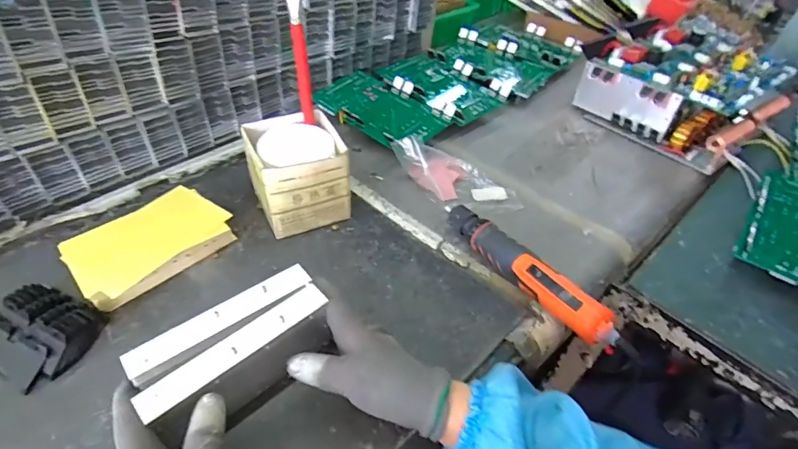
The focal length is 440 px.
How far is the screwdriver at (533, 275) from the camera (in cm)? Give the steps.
Edges: (451, 208), (616, 340)
Actual span parallel to the image plane ≈ 25.0 cm
Span in pixels = √((616 - 451)² + (340 - 208)²) = 211 px
Distance = focal length · actual span / span in pixels = 440 · 25.0 / 211 = 52.1 cm
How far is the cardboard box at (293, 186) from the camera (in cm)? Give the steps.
Edges: (287, 114), (312, 229)
Actual span parallel to the image plane ≈ 15.7 cm
Span in pixels = √((312 - 287)² + (229 - 114)²) = 118 px
Distance = focal length · actual span / span in pixels = 440 · 15.7 / 118 = 58.5 cm
